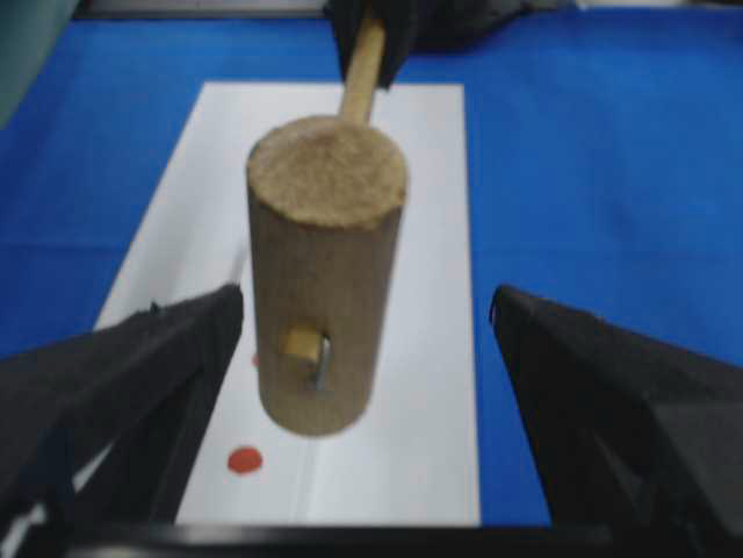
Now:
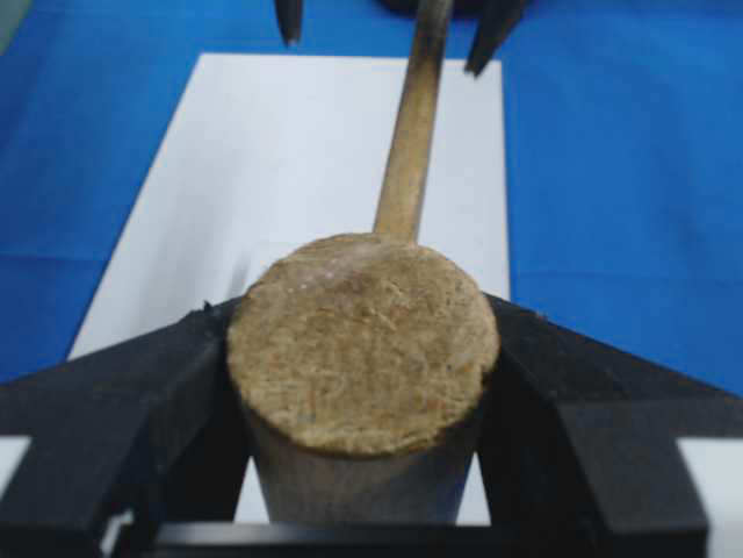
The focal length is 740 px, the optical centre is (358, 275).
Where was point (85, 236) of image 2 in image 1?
[108, 227]
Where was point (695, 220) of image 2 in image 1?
[627, 208]
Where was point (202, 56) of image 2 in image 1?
[205, 83]
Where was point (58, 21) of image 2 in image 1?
[77, 56]
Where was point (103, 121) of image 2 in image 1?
[121, 137]
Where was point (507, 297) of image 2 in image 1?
[468, 267]
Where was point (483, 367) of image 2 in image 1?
moved
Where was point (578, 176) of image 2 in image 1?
[529, 175]
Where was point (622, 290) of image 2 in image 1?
[564, 261]
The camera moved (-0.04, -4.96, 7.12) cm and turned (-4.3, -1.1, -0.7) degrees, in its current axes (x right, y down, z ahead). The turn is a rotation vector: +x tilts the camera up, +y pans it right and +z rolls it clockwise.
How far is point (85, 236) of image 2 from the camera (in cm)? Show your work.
In image 1: (108, 227)
Lens distortion: small
Corrected for the turn = (108, 227) rotated by (4.3, 1.1, 0.7) degrees = (123, 168)
Parallax in y = 168 − 236 = -68 px
Pixels from centre = 168 − 275 = -107 px
Depth = (focal length × move down − pixels from centre × move ahead) ÷ parallax = (740 × (-4.96) − (-107) × 7.12) ÷ (-68) = (-3670.4 − (-761.84)) ÷ (-68) = -2908.56 ÷ (-68) = 42.8 cm
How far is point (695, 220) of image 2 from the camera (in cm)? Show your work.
In image 1: (627, 208)
Lens distortion: small
Corrected for the turn = (627, 208) rotated by (4.3, 1.1, 0.7) degrees = (647, 154)
Parallax in y = 154 − 220 = -66 px
Pixels from centre = 154 − 275 = -121 px
Depth = (focal length × move down − pixels from centre × move ahead) ÷ parallax = (740 × (-4.96) − (-121) × 7.12) ÷ (-66) = (-3670.4 − (-861.52)) ÷ (-66) = -2808.88 ÷ (-66) = 42.6 cm
